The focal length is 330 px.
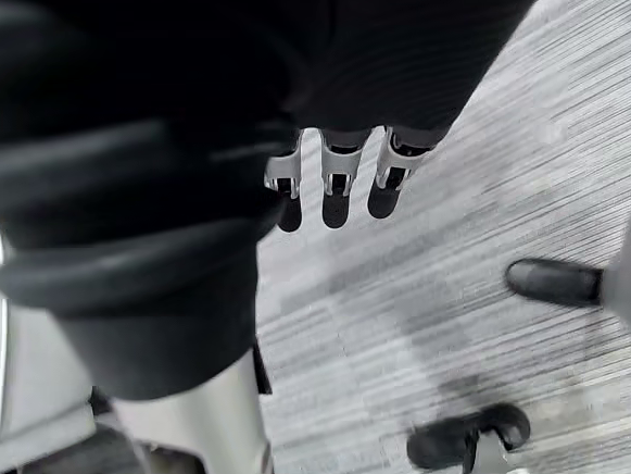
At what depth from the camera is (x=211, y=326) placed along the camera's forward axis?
0.06m

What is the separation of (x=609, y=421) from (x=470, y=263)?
277mm

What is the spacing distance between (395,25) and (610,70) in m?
0.65

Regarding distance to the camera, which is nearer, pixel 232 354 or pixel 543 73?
pixel 232 354

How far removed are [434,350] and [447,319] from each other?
0.06 m

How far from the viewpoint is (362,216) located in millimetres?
591

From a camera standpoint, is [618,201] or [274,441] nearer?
[618,201]

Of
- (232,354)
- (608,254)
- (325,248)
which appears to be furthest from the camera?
(325,248)

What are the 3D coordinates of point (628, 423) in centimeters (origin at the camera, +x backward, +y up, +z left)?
(-43.4, -25.4, -42.7)

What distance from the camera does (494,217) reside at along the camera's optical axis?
515 mm

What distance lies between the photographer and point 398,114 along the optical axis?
0.08m

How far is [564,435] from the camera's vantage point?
461 mm

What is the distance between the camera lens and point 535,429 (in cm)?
47.4

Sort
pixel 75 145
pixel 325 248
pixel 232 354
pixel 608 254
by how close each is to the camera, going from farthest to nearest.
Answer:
1. pixel 325 248
2. pixel 608 254
3. pixel 232 354
4. pixel 75 145

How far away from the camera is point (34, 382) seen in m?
0.49

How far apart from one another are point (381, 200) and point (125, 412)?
0.14 meters

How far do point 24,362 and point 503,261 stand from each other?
74.2cm

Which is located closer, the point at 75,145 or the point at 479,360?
the point at 75,145

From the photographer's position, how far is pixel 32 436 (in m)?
0.51

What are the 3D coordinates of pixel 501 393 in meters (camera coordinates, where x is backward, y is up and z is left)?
(-0.494, -0.237, -0.281)

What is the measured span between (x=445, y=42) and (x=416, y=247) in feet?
1.71

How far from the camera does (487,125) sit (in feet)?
1.75

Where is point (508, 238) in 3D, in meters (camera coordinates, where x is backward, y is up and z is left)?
(-0.505, -0.003, -0.297)
